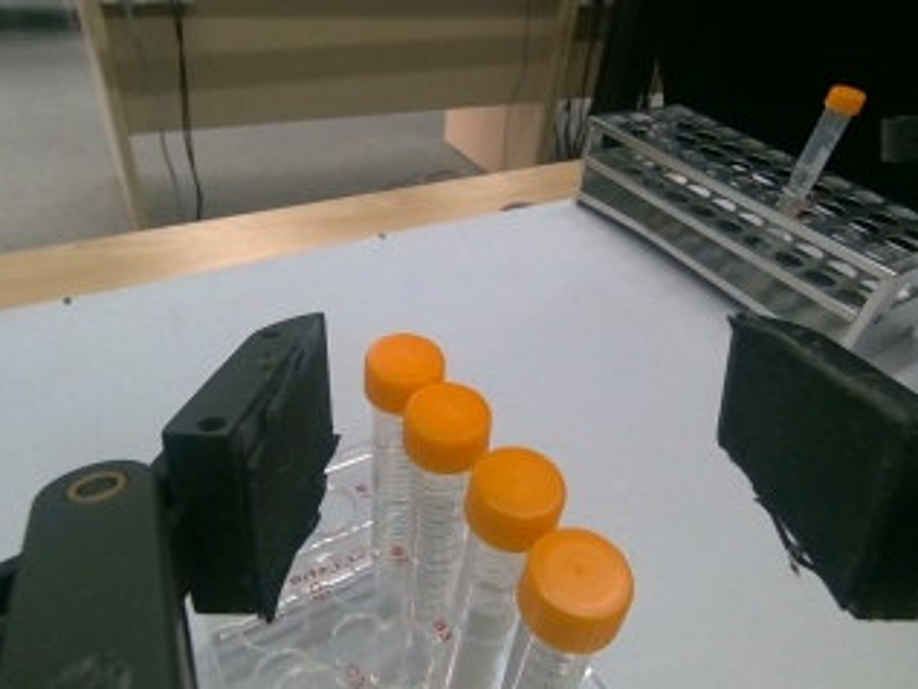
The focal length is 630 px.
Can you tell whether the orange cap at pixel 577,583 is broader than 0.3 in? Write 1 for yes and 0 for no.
1
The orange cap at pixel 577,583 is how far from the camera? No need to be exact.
5 in
